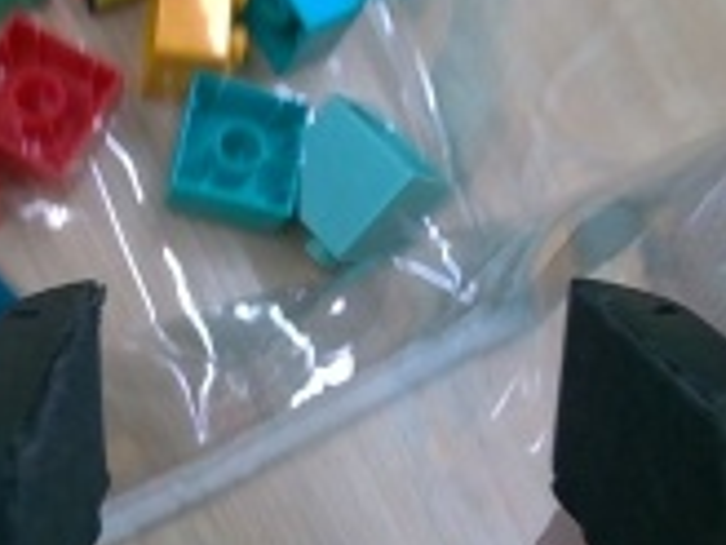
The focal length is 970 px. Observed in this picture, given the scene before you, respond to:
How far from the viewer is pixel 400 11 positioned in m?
0.293

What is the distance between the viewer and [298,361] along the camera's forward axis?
10.21 inches

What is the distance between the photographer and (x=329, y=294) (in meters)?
0.266

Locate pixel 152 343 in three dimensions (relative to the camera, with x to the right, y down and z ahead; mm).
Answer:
(-55, 19, 247)

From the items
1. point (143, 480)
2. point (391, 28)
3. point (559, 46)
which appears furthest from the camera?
point (559, 46)

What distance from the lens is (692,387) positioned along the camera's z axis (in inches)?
3.18

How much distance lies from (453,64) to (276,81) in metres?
0.057

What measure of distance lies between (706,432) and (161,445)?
0.185 metres

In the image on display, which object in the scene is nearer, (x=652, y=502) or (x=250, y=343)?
(x=652, y=502)

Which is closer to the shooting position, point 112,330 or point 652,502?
point 652,502

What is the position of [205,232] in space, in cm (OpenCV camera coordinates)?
(-4.3, -1.1, 25.8)

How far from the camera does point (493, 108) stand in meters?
0.297

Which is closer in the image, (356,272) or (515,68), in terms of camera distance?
(356,272)

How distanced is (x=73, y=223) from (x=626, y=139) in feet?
0.568

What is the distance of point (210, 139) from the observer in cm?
24.5

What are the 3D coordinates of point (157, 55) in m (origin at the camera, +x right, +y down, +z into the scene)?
(-0.052, -0.054, 0.236)

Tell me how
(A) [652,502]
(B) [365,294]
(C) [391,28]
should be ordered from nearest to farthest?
(A) [652,502] → (B) [365,294] → (C) [391,28]

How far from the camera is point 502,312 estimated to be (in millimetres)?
279

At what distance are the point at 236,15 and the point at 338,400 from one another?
0.104 meters

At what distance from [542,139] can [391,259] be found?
6.5cm

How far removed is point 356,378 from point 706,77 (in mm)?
161

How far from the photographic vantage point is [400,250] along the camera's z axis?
10.88 inches

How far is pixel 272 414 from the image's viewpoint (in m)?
0.253
